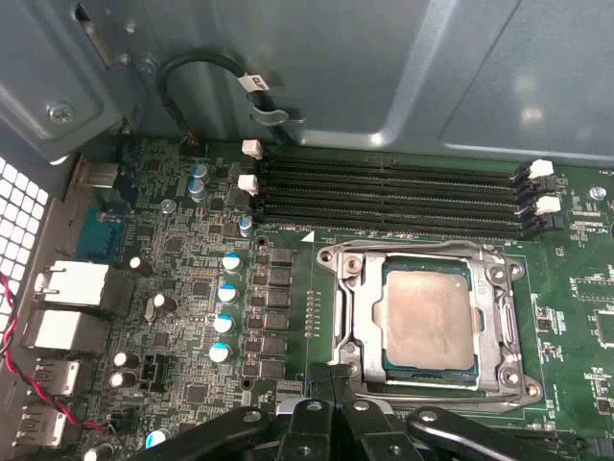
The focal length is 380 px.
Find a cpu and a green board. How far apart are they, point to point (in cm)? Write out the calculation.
Cpu: pixel (430, 318), depth: about 17.0 cm
Green board: pixel (575, 316), depth: about 18.1 cm
Difference across the image: about 7.4 cm
Depth difference = 18.1 - 17.0 = 1.1 cm
Total distance = sqrt(difference across the image^2 + depth difference^2) = sqrt(7.4^2 + 1.1^2) = 7.5 cm
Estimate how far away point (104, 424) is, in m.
0.144
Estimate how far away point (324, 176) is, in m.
0.203
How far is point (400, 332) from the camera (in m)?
0.168
